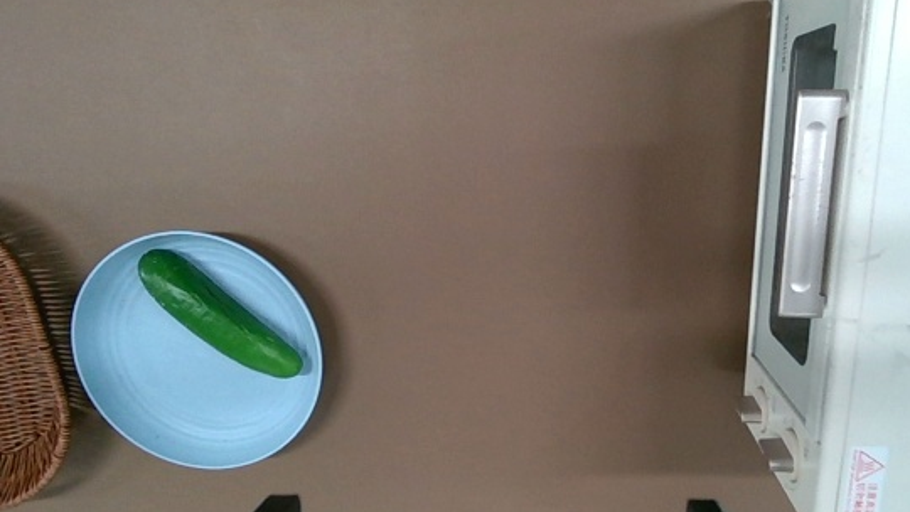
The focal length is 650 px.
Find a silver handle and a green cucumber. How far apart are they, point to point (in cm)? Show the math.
Silver handle: at (818, 108), depth ≈ 36.4 cm
Green cucumber: at (177, 285), depth ≈ 54.6 cm
Gap in the image plane ≈ 47.6 cm
Depth gap = 54.6 - 36.4 = 18.2 cm
Straight-line distance = √(gap in the image plane² + depth gap²) = √(47.6² + 18.2²) = 51.0 cm
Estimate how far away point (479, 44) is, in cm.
53.4
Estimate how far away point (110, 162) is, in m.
0.56
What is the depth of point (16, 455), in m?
0.60
